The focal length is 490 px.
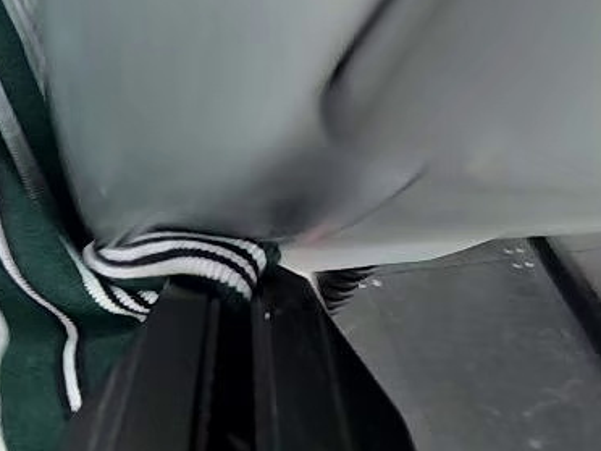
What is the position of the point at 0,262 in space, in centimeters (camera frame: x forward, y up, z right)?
(8.9, -0.7, -5.8)

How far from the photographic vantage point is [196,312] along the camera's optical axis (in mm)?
69

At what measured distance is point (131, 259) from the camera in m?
0.08

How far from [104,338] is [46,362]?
1.1 cm

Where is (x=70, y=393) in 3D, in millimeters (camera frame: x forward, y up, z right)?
(79, -29, -39)

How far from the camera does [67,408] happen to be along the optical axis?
0.253ft

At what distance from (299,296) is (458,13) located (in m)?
0.05

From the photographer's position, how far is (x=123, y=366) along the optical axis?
60 mm

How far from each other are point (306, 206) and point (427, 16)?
36mm

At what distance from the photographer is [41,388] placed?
0.256 ft

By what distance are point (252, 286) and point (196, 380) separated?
20 millimetres

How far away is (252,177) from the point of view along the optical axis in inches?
3.34

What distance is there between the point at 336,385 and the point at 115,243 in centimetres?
5.1

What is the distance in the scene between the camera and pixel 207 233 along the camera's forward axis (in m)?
0.09

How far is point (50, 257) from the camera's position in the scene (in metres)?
0.09

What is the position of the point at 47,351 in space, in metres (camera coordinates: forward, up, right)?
(0.081, -0.022, -0.044)

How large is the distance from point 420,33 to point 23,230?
3.16 inches

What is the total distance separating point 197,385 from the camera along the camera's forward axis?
5.9 centimetres
